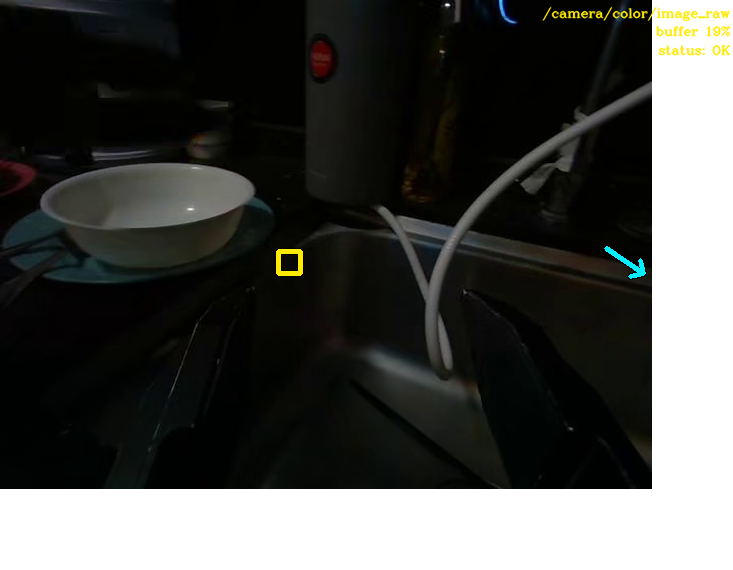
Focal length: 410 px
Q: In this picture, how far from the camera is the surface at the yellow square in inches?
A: Maybe 16.8 inches.
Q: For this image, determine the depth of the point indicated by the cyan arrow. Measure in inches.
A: That's 15.6 inches.
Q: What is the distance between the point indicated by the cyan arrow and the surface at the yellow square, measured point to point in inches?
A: They're about 13.7 inches apart.
